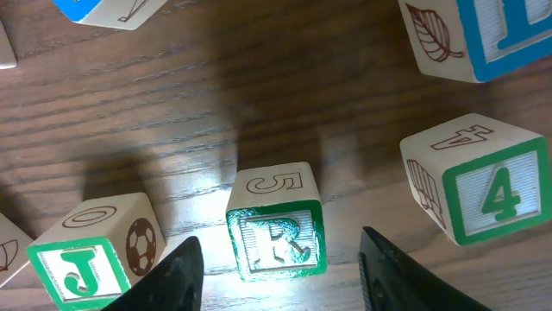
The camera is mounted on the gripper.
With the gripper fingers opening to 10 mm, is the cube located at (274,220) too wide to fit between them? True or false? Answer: true
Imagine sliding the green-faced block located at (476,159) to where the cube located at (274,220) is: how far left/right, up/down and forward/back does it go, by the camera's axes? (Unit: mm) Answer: left: 58, down: 19, forward: 8
